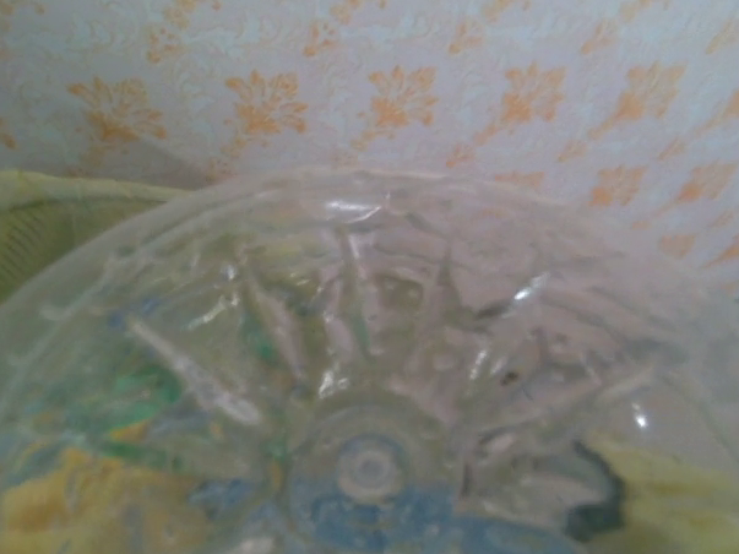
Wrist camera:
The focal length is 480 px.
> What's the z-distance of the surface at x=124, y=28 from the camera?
275 mm
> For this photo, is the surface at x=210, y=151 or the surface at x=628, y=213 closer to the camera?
the surface at x=210, y=151
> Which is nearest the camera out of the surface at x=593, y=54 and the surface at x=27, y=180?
the surface at x=27, y=180
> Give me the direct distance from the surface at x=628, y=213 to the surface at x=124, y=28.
442 mm
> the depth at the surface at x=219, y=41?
288 mm
